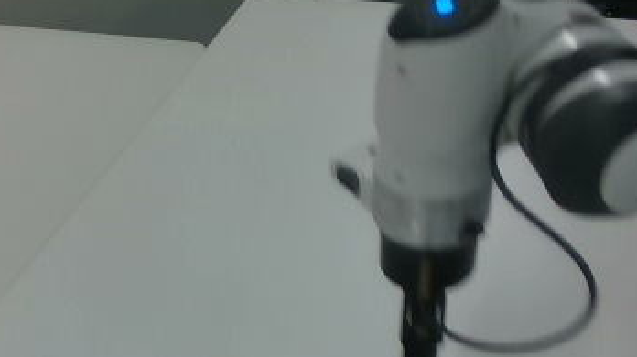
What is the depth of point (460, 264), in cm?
83.9
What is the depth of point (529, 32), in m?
0.734
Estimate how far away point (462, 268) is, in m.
0.842
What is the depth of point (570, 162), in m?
0.693
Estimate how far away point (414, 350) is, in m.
0.854
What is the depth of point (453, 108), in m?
0.727
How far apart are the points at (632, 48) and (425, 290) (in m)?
0.228
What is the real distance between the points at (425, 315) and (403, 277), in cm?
3.7
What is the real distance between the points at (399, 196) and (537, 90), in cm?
11.9
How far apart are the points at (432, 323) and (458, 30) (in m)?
0.253
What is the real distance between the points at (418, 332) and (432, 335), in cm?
1.1
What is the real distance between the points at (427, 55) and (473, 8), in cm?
4.1
